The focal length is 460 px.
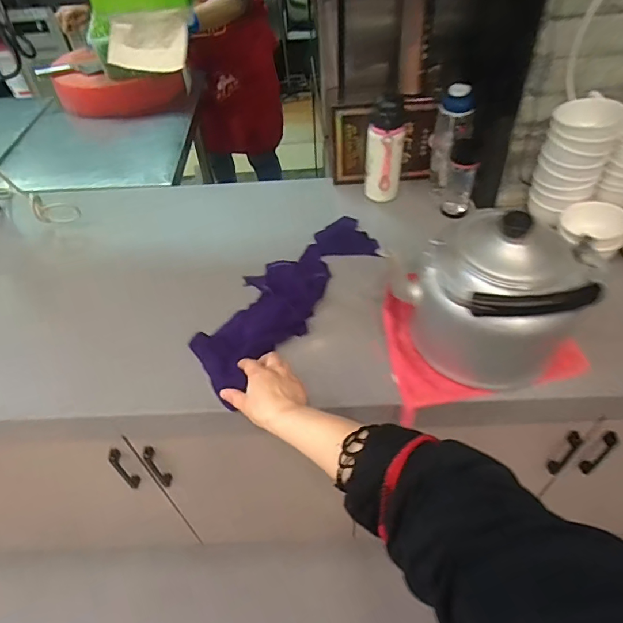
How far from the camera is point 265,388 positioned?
22.08 inches

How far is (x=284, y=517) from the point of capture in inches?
46.42

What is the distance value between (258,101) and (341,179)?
32.65 inches

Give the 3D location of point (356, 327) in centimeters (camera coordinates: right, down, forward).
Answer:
(7.5, 2.8, 77.1)

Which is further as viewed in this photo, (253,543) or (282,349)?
(253,543)

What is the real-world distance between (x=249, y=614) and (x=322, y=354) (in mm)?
810

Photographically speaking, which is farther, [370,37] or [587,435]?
[370,37]

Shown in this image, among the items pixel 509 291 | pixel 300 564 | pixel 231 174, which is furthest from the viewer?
pixel 231 174

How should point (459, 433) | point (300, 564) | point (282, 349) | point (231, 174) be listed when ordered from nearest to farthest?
point (282, 349)
point (459, 433)
point (300, 564)
point (231, 174)

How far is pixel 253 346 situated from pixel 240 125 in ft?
4.186

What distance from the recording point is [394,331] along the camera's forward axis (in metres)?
0.744

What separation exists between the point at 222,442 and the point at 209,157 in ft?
3.918

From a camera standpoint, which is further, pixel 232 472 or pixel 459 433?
pixel 232 472

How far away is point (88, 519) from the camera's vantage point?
1179mm

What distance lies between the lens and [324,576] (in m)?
1.135

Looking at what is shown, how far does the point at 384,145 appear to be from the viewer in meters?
0.873

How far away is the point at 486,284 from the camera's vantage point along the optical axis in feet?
1.935

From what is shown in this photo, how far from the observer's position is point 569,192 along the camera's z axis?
81.4cm

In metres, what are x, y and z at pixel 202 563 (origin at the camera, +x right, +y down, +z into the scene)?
(-0.279, 0.650, 1.183)

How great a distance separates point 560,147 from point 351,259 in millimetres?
406

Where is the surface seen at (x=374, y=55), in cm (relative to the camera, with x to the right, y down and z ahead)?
(12.5, -50.8, 91.2)

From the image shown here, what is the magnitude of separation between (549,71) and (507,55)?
0.182 m

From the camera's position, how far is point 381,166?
90.8 centimetres
